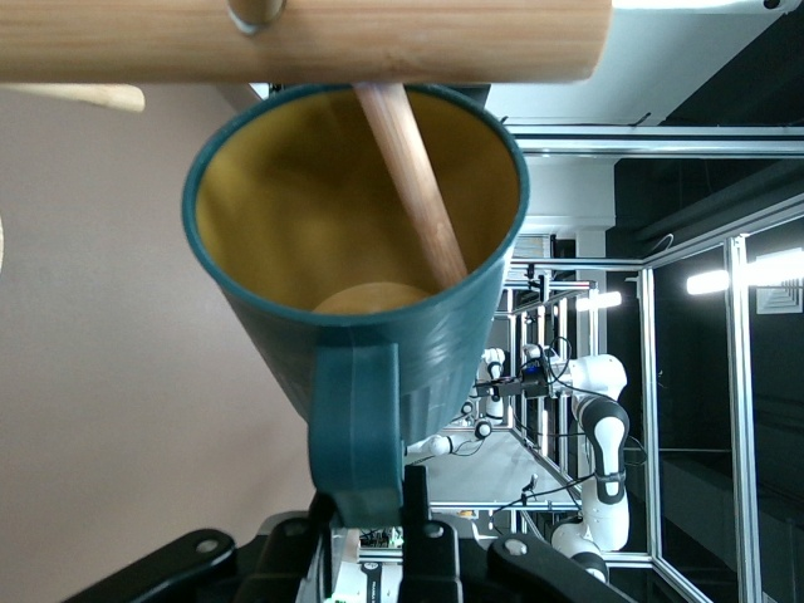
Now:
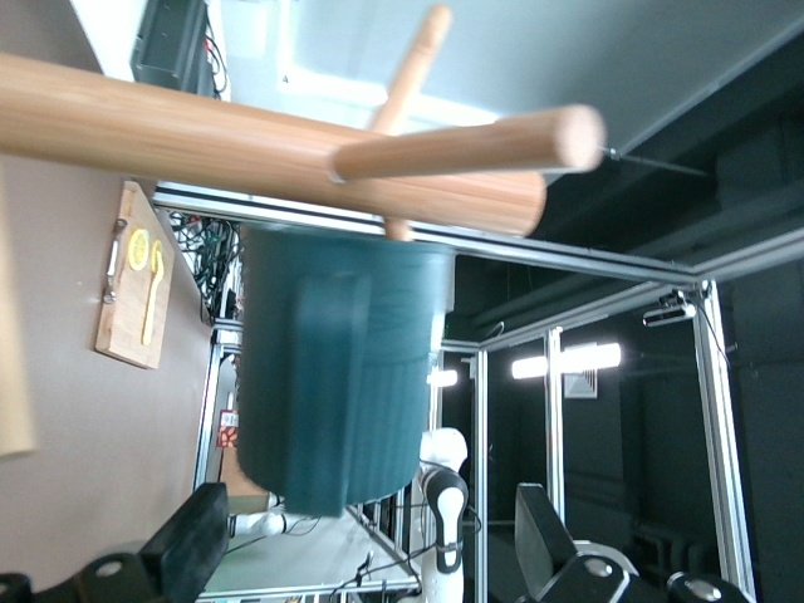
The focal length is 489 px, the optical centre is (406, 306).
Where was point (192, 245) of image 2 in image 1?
hidden
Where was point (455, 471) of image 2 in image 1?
[614, 399]
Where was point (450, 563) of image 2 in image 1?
[612, 493]
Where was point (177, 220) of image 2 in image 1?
hidden
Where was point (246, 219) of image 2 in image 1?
hidden
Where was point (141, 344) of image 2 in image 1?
hidden
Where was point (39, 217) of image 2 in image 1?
[159, 177]
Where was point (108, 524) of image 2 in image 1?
[279, 448]
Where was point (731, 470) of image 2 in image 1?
out of view
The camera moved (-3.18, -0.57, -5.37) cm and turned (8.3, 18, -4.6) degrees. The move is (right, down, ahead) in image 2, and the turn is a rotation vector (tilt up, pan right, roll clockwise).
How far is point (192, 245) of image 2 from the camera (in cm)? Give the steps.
In image 1: hidden, so can't triangulate
Depth by eye ≈ 129.6 cm
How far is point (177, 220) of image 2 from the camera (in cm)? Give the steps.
In image 1: hidden, so can't triangulate
Depth by eye ≈ 106.3 cm
